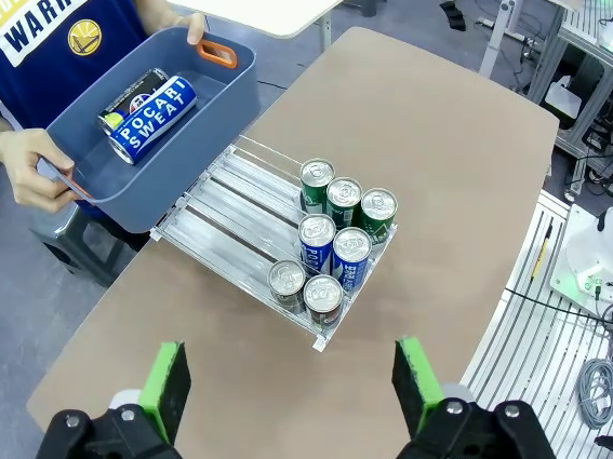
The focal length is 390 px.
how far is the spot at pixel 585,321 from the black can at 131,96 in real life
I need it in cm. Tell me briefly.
Approximately 98.2 cm.
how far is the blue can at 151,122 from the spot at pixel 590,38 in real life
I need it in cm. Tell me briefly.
Approximately 161.6 cm.
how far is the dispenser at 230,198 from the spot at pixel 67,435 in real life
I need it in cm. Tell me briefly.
Approximately 65.9 cm.
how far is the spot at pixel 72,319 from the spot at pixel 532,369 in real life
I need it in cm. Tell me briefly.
Approximately 174.6 cm.
